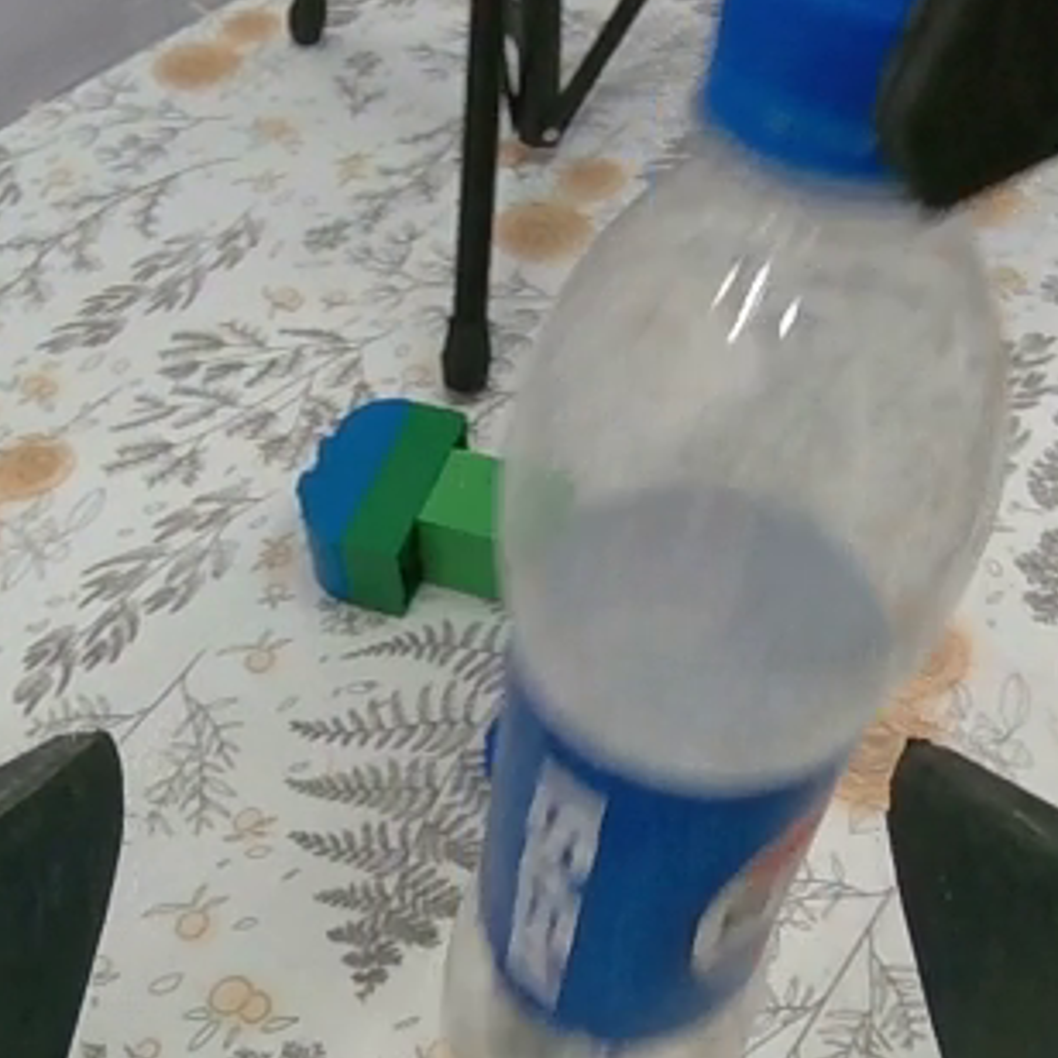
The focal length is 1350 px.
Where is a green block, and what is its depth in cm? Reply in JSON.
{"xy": [458, 530], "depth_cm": 41.2}
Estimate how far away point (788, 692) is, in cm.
16.6
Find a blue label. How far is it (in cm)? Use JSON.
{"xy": [633, 898], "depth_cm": 21.0}
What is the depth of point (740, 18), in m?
0.131
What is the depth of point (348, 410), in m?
0.442
